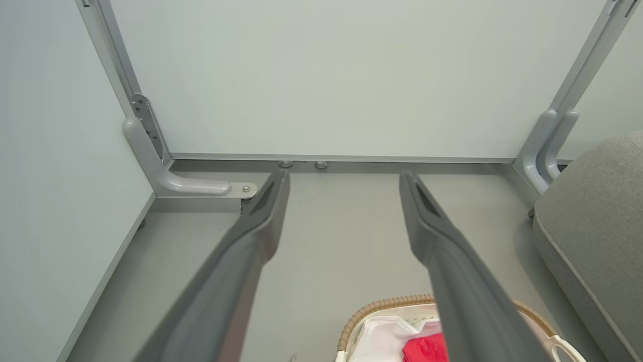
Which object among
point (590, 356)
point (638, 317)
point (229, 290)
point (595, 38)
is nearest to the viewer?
point (229, 290)

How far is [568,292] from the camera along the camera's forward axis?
0.474 meters

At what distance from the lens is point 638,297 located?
347 millimetres

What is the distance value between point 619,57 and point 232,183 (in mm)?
924

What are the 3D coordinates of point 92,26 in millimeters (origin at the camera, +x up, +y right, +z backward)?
(225, -333, -390)

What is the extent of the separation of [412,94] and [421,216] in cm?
58.1

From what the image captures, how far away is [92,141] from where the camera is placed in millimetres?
415

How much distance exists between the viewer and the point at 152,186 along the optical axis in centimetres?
58.0

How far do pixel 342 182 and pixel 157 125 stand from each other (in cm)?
46.7

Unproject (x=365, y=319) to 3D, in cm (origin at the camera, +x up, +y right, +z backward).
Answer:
(-18.2, 5.8, -36.8)

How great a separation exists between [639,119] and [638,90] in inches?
4.31

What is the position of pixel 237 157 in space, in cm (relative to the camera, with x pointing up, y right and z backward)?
(6.0, -21.2, -71.0)

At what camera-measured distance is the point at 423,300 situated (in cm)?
38.0

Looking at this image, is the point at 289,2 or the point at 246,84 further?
the point at 246,84

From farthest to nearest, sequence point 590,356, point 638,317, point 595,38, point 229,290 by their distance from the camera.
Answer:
point 595,38 → point 590,356 → point 638,317 → point 229,290

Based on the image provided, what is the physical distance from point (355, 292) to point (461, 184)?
453mm

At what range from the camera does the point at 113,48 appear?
19.93 inches

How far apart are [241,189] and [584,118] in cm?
88.3

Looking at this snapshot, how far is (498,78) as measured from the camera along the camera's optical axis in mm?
575

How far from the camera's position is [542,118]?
642 mm

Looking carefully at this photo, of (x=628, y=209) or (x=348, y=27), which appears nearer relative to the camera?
(x=628, y=209)

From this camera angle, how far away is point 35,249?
0.334 metres

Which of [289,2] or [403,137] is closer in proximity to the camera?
[289,2]
